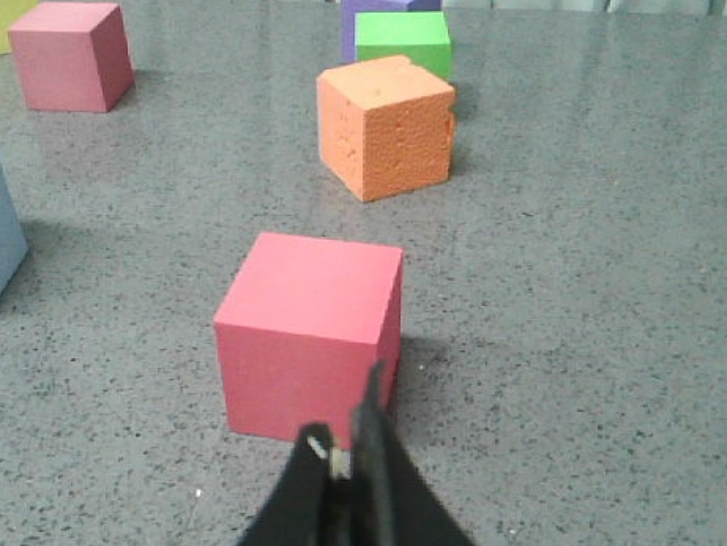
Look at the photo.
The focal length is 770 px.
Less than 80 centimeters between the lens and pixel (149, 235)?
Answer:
yes
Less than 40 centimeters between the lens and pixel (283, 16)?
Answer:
no
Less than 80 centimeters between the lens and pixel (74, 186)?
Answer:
yes
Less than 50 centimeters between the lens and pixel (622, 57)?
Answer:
no
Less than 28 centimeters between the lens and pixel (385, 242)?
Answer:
no
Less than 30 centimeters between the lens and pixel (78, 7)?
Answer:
no
